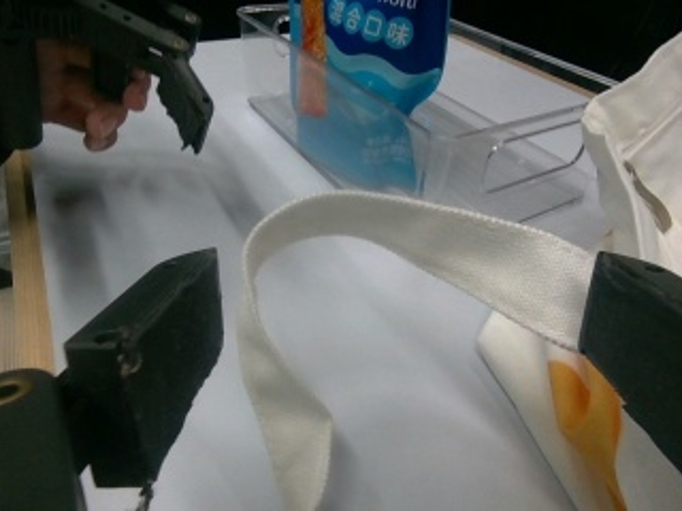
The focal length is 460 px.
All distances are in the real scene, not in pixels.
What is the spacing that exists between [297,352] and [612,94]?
0.569 ft

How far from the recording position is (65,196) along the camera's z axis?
30.3 centimetres

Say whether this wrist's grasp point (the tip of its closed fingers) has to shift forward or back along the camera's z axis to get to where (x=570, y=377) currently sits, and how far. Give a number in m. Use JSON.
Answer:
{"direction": "forward", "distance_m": 0.048}

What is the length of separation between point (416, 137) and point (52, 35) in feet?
0.553

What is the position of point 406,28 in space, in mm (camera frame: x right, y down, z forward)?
(34, -118, 238)

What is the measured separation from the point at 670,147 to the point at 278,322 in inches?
7.71

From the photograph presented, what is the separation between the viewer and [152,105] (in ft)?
1.346

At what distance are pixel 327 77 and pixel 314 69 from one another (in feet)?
0.053

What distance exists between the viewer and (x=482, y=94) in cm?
46.4

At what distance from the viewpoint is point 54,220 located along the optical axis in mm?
283

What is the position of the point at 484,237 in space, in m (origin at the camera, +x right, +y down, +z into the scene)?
(0.035, -0.004, 0.112)

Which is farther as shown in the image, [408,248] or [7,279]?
[7,279]

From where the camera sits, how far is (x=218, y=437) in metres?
0.181

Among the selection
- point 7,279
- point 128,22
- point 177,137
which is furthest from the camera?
point 177,137

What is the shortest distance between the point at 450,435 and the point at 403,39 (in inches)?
7.70

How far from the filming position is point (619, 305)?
0.082m

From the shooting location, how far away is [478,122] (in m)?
0.407

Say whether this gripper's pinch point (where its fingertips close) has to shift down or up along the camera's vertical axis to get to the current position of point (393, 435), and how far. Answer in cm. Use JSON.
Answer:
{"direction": "down", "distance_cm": 6.3}

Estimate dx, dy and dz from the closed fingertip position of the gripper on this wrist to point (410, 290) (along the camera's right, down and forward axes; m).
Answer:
(0.024, 0.010, 0.132)

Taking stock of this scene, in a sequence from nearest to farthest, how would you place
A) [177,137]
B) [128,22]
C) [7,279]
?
1. [128,22]
2. [7,279]
3. [177,137]

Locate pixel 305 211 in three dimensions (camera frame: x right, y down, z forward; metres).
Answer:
(-0.009, -0.012, 0.125)

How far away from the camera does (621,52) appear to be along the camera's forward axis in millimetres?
1363

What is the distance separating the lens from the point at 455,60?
541 mm

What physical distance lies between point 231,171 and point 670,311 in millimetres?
299

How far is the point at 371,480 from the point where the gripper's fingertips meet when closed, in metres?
0.093

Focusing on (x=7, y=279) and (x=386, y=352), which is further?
(x=7, y=279)

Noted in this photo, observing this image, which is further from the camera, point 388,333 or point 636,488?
point 388,333
